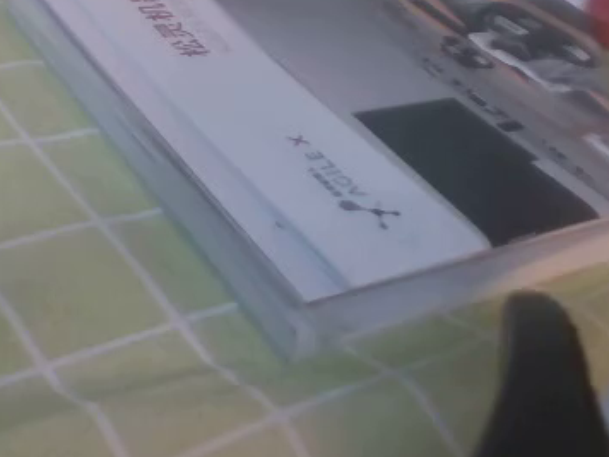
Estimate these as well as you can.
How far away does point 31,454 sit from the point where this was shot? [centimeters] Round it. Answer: I'd estimate 25 centimeters.
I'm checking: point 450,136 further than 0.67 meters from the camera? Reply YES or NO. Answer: NO
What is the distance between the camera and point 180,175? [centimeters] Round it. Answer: Roughly 32 centimeters.
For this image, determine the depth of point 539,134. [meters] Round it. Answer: I'd estimate 0.37 meters.
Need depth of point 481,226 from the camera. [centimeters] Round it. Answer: Estimated at 31 centimeters.
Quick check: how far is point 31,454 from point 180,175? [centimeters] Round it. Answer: I'd say 10 centimeters.
